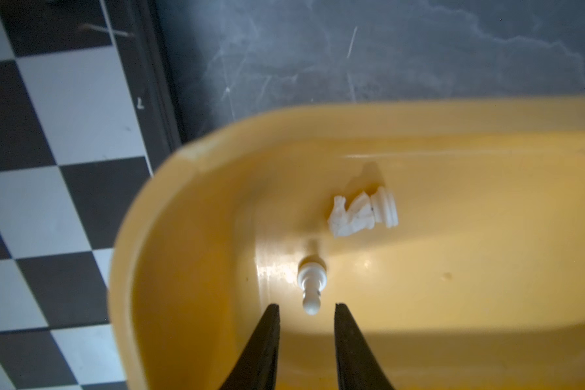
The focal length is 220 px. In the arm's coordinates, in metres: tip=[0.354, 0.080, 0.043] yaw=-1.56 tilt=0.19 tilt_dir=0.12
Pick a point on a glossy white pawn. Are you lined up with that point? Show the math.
Glossy white pawn: pixel (312, 274)
Spot straight below the gripper: (303, 307)
Offset right in the image ≈ 0.004 m
Offset up in the image ≈ 0.004 m
Image right, in the arm's axes = (cos(yaw), sin(yaw)) = (cos(-1.56), sin(-1.56)) = (0.011, -1.000)
Image up, in the arm's axes = (-sin(yaw), cos(yaw)) = (1.000, 0.011)
Move = offset right · image right + offset up · image up = 0.004 · (0.011, -1.000) + 0.004 · (1.000, 0.011) = (0.004, -0.004) m
Goal = tip + move = (0.354, 0.080) + (0.004, -0.004) = (0.358, 0.076) m
Distance to move = √(0.004² + (-0.004)²) = 0.006 m
Lined up (within 0.02 m)? 0.006 < 0.02, so yes
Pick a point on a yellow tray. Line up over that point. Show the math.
Yellow tray: pixel (484, 293)
Spot straight below the gripper: (303, 307)
Offset right in the image ≈ 0.101 m
Offset up in the image ≈ -0.012 m (as if seen from straight overhead; perspective puts the point's pixel above the landing spot)
Image right, in the arm's axes = (cos(yaw), sin(yaw)) = (cos(-1.56), sin(-1.56)) = (0.011, -1.000)
Image up, in the arm's axes = (-sin(yaw), cos(yaw)) = (1.000, 0.011)
Move = offset right · image right + offset up · image up = 0.101 · (0.011, -1.000) + (-0.012) · (1.000, 0.011) = (-0.011, -0.101) m
Goal = tip + move = (0.354, 0.080) + (-0.011, -0.101) = (0.343, -0.021) m
Distance to move = √((-0.011)² + (-0.101)²) = 0.102 m
Lined up to begin with (within 0.02 m)? 0.102 ≥ 0.02, so no
